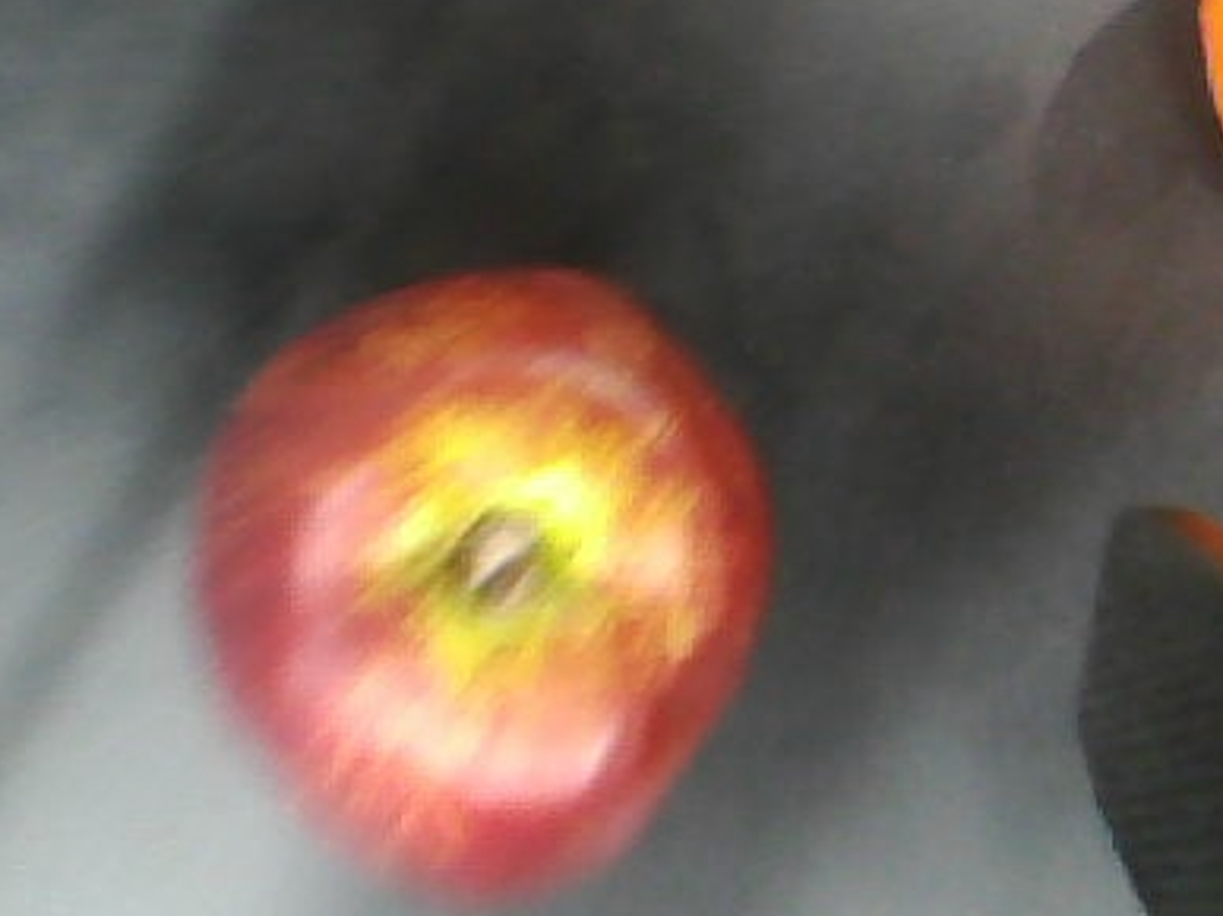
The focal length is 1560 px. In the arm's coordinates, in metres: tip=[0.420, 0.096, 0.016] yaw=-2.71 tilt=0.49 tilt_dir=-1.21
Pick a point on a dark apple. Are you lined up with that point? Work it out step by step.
Dark apple: at (485, 551)
Spot straight below the gripper: (507, 565)
Offset right in the image ~ -0.003 m
Offset up in the image ~ 0.001 m
Image right, in the arm's axes = (cos(yaw), sin(yaw)) = (cos(-2.71), sin(-2.71)) = (-0.908, -0.418)
Image up, in the arm's axes = (-sin(yaw), cos(yaw)) = (0.418, -0.908)
Move = offset right * image right + offset up * image up = -0.003 * (-0.908, -0.418) + 0.001 * (0.418, -0.908) = (0.003, 0.000) m
Target = tip + move = (0.420, 0.096) + (0.003, 0.000) = (0.423, 0.096) m
Length of the move = sqrt(0.003**2 + 0.000**2) = 0.003 m
Lined up (within 0.02 m)? 0.003 < 0.02, so yes
